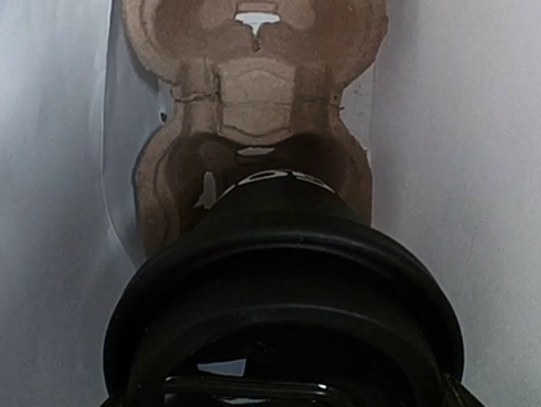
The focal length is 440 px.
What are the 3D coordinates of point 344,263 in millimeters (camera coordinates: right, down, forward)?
(15, 12, 88)

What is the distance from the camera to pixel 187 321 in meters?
0.078

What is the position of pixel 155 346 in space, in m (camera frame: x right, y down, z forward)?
(-0.022, 0.027, 0.079)

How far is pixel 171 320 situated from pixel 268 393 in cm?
2.4

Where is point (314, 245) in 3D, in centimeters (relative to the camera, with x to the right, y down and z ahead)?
(0.9, 0.9, 8.7)

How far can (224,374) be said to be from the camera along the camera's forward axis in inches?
3.17

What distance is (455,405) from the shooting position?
8.0 centimetres

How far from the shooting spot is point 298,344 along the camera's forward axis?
0.257 ft

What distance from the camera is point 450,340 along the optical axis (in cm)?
9.4

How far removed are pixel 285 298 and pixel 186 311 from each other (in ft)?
0.065

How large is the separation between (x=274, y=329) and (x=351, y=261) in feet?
0.074

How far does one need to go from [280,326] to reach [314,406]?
0.071 feet

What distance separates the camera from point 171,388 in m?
0.079

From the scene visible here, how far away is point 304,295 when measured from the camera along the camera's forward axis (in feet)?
0.253

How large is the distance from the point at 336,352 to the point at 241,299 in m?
0.021

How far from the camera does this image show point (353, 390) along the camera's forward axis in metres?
0.081

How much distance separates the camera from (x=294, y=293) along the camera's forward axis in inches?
3.05
